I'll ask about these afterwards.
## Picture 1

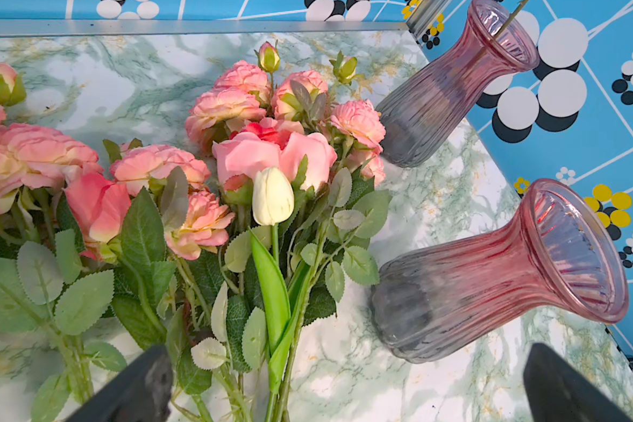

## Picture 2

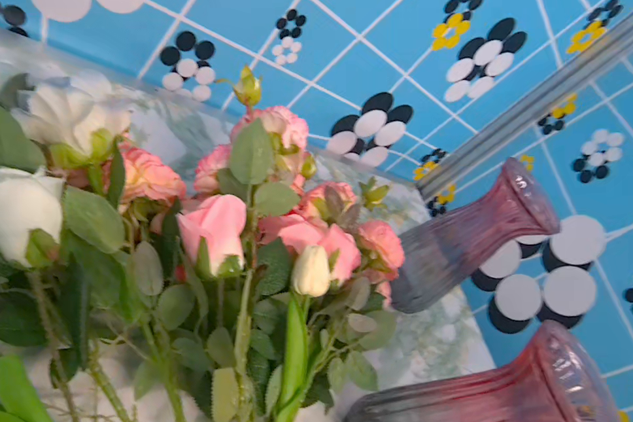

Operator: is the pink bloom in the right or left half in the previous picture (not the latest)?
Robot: left
